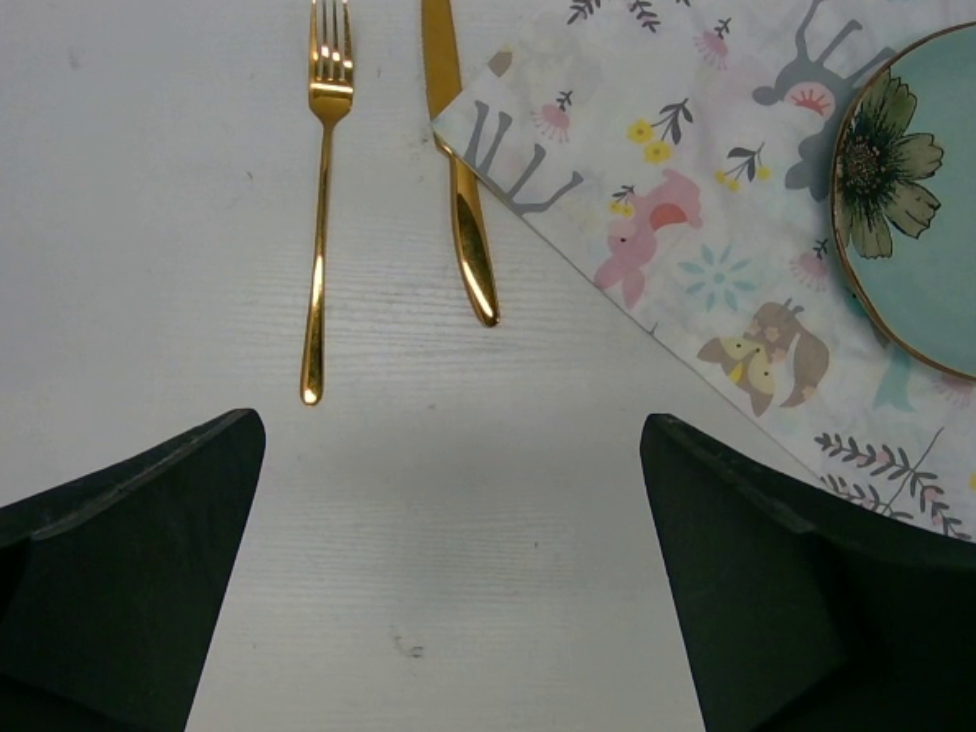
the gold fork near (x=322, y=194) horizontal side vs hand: Left
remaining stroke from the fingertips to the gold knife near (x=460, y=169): 21.3 cm
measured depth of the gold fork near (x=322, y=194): 34.3 cm
